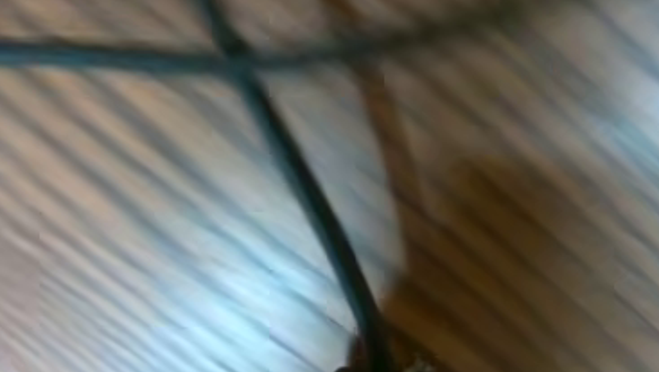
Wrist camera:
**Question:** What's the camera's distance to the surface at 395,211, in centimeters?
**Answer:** 8.7 cm

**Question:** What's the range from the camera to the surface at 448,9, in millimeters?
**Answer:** 75 mm

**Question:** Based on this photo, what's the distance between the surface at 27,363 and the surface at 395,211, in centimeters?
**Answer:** 7.8 cm

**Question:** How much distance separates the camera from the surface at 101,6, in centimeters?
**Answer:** 8.7 cm

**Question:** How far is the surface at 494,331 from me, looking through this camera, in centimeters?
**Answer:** 8.9 cm

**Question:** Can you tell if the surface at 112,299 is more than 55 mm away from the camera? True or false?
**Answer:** True

